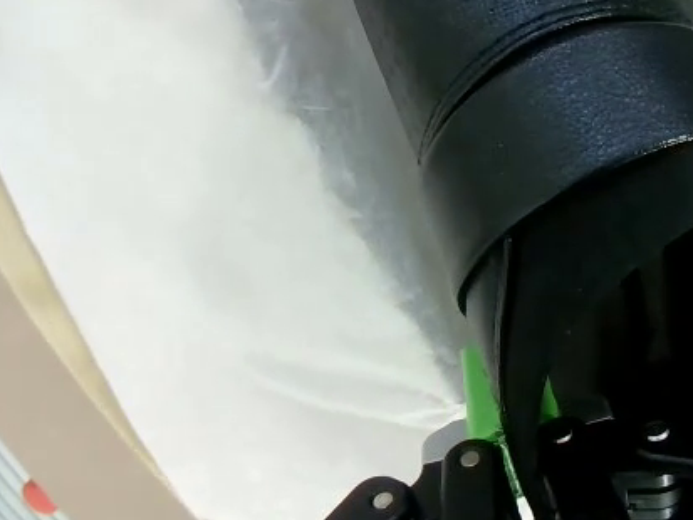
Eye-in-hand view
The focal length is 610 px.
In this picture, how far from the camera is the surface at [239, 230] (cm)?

21.7cm.

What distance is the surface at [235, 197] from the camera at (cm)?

20.9cm.

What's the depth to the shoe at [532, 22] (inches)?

3.5in.

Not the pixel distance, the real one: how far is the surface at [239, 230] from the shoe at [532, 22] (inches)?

5.8in.

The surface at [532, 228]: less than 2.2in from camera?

No.

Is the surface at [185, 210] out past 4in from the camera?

Yes.

